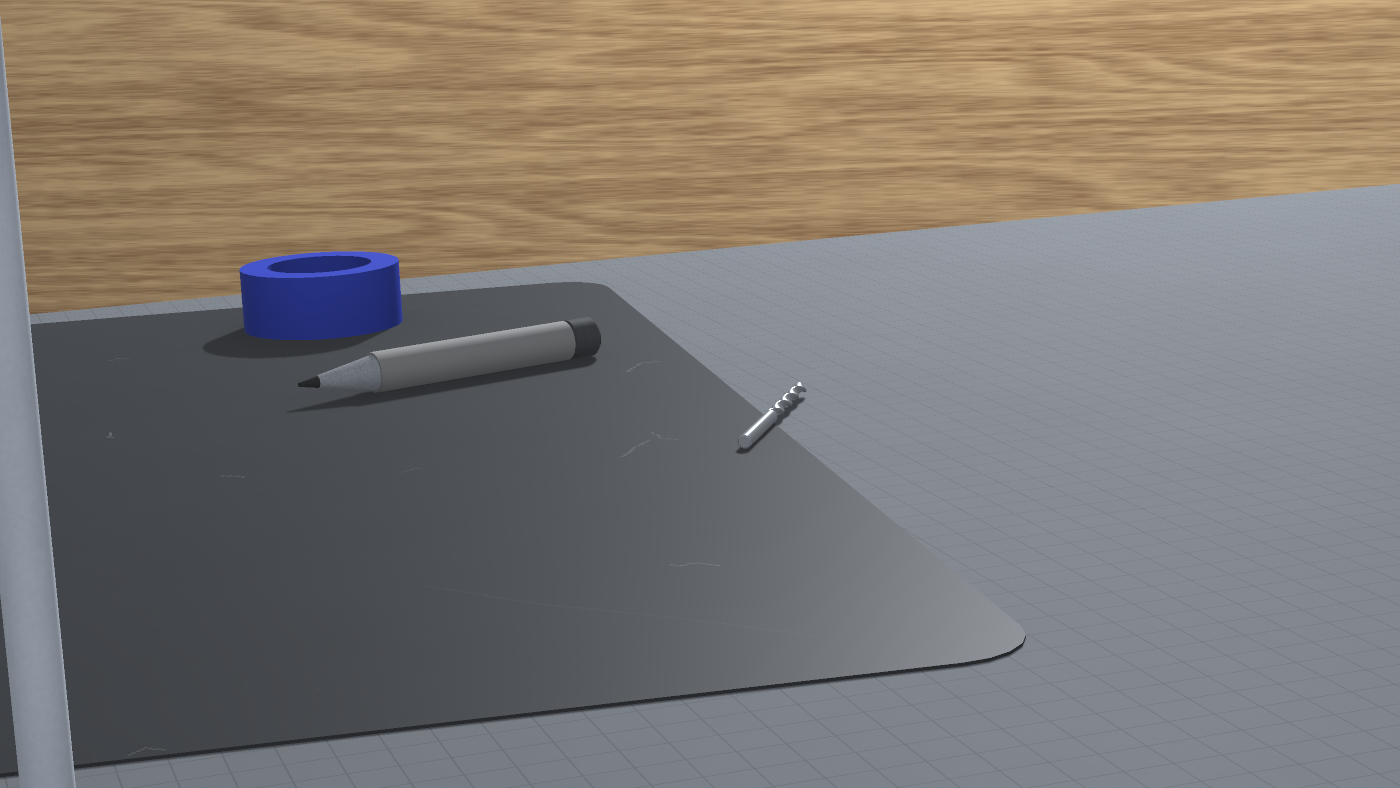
> From the camera, how far is the marker near column 464, row 357? Give it in millimetres. Number only.
710
> From this vantage point, how far off is the point at column 954, row 675? Give it in millimetres. Number only.
452
> Out of the point at column 3, row 499 and the point at column 985, row 511, which is closer in?
point at column 3, row 499
> How big is the depth gap between the point at column 213, row 7 and the point at column 523, row 518? Give it in millimetres. Number only.
3405
> Compute the depth of the point at column 814, row 256 in camera coordinates. Give it in millimetres. Number only.
897
> How far into the scene is the point at column 872, row 731, counting from the camera? Give it in millimetres. Number only.
426
> Distance of the marker near column 464, row 357 relative to the point at column 814, row 256? Give it in millimetres. Number only.
217
